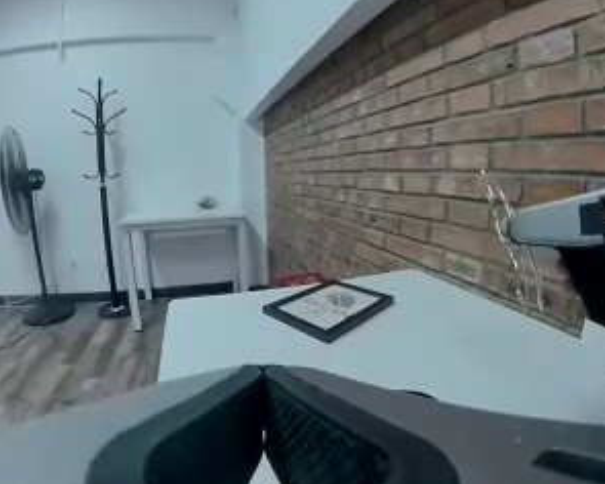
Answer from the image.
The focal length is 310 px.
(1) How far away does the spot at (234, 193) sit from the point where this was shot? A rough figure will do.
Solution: about 2.4 metres
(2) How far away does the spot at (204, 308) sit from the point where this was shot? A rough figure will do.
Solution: about 0.6 metres
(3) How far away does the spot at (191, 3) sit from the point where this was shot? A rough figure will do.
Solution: about 2.0 metres
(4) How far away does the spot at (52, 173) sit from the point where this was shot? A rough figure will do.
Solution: about 1.9 metres
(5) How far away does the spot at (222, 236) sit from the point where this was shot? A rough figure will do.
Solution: about 2.5 metres
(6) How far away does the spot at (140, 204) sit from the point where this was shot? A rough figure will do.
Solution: about 2.2 metres
